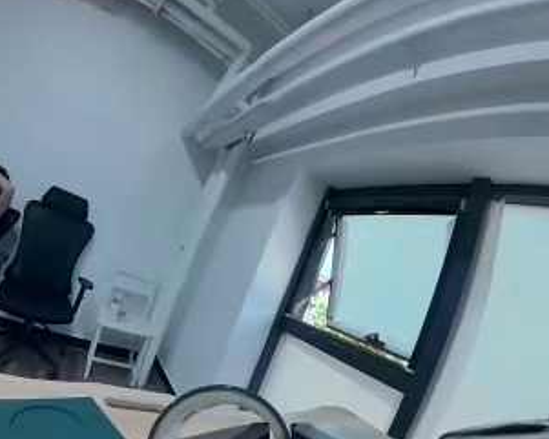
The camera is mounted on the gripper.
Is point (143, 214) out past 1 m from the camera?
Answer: yep
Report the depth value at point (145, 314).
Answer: roughly 2.13 m
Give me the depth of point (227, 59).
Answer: roughly 2.39 m
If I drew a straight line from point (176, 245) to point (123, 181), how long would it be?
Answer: roughly 0.71 m
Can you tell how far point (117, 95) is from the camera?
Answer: roughly 2.14 m
